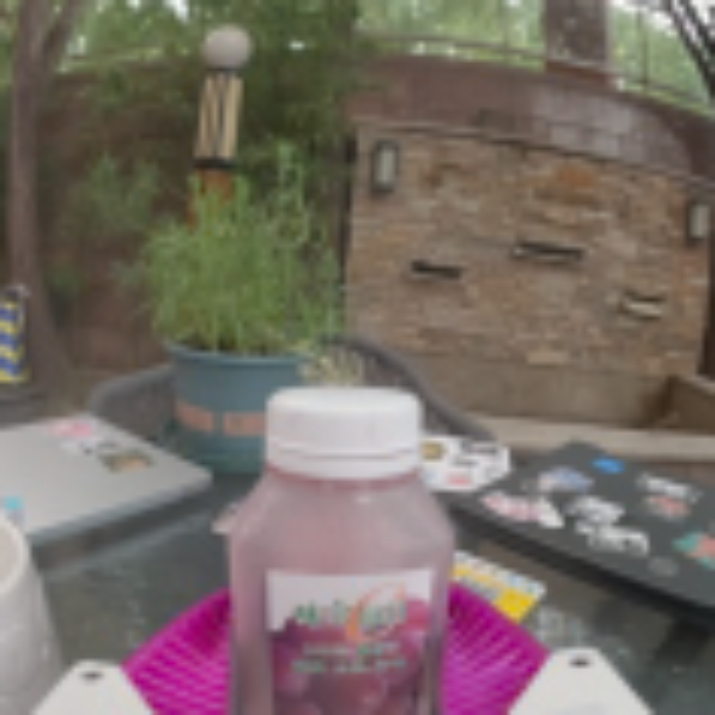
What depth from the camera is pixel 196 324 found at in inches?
18.54

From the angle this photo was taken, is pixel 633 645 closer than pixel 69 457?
Yes

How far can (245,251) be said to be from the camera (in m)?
0.479

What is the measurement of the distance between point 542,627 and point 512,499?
14.8cm

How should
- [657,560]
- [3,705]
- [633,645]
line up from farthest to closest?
[657,560] > [633,645] > [3,705]

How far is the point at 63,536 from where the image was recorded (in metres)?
0.322

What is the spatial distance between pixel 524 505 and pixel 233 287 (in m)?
0.317

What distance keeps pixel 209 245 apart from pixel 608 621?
0.452m

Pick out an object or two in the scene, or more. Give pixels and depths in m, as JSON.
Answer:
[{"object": "counter", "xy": [81, 584], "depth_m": 0.279}]

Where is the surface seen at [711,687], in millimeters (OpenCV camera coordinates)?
(211, 189, 206)

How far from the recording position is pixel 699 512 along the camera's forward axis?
15.76 inches

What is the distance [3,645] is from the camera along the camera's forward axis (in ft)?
0.416

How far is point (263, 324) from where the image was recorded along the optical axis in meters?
0.477

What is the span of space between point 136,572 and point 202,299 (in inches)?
9.93

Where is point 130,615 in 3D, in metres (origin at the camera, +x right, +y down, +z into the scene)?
(-0.131, 0.149, 0.261)

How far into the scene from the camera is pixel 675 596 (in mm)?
284

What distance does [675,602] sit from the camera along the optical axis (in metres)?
0.284

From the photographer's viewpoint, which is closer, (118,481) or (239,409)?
(118,481)
